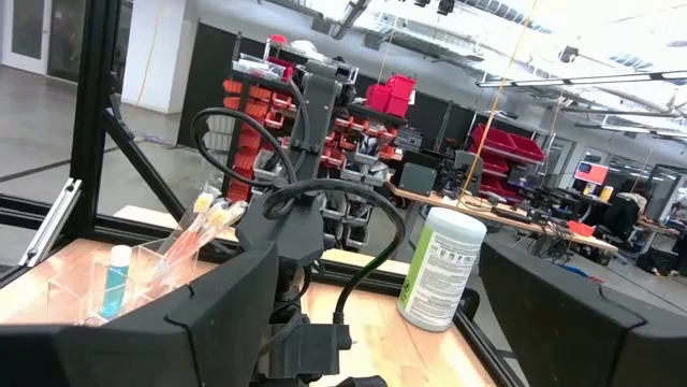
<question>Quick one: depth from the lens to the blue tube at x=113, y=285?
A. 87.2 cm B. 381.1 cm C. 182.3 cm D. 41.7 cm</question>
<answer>D</answer>
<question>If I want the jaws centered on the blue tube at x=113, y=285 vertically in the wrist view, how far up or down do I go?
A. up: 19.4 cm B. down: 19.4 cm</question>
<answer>B</answer>
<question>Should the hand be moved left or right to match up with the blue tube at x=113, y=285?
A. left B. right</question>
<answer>A</answer>
